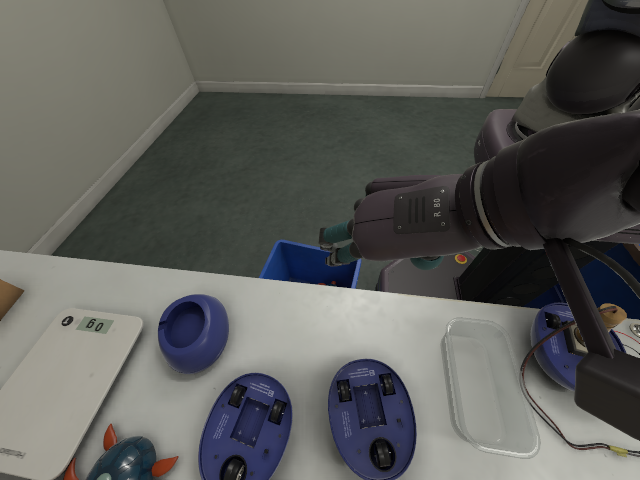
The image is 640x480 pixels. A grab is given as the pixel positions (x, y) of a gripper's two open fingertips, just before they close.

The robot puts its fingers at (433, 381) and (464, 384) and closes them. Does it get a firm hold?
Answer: Yes

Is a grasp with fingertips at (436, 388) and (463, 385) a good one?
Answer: Yes

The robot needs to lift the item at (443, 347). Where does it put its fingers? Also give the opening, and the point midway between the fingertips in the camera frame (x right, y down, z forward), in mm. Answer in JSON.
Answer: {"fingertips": [[437, 382], [460, 384]], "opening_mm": 31, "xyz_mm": [185, 206, 368]}

